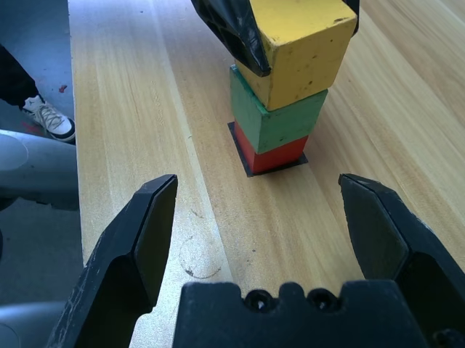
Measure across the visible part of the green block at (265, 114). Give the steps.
Physical span ≈ 5.7 cm
Edges: (231, 105), (313, 127)
Span in the image = √((313 - 231)² + (127 - 105)²) = 85 px
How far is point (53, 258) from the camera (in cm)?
87.3
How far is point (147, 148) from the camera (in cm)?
22.2
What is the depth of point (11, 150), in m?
0.369
